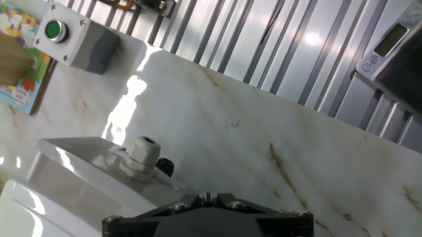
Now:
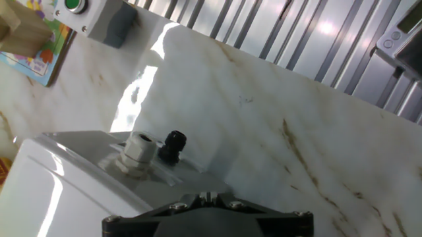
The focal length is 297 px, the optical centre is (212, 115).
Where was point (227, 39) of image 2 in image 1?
[211, 64]
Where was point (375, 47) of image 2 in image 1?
[354, 70]
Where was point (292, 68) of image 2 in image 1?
[275, 92]
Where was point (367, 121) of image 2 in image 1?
[351, 143]
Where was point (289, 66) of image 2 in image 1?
[272, 90]
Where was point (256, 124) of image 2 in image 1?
[243, 148]
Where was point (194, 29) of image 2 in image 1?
[178, 54]
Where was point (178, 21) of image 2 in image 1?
[161, 46]
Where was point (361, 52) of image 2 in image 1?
[341, 75]
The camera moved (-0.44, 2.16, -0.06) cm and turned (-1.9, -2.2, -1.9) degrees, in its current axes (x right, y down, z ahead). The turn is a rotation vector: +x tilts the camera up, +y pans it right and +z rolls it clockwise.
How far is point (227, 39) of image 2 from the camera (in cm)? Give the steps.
In image 1: (211, 64)
Lens distortion: small
Corrected for the turn = (211, 64) rotated by (1.9, 2.2, 1.9) degrees = (224, 54)
Shift in y = 54 − 39 = 15 px
Pixels from centre = 54 − 115 = -61 px
Depth = (focal length × move down − pixels from centre × move ahead) ÷ shift = (297 × 2.16 − (-61) × (-0.06)) ÷ 15 = (641.52 − 3.66) ÷ 15 = 637.86 ÷ 15 = 42.5 cm
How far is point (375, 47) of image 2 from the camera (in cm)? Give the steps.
In image 1: (354, 70)
Lens distortion: small
Corrected for the turn = (354, 70) rotated by (1.9, 2.2, 1.9) degrees = (371, 64)
Shift in y = 64 − 47 = 17 px
Pixels from centre = 64 − 115 = -51 px
Depth = (focal length × move down − pixels from centre × move ahead) ÷ shift = (297 × 2.16 − (-51) × (-0.06)) ÷ 17 = (641.52 − 3.06) ÷ 17 = 638.46 ÷ 17 = 37.6 cm
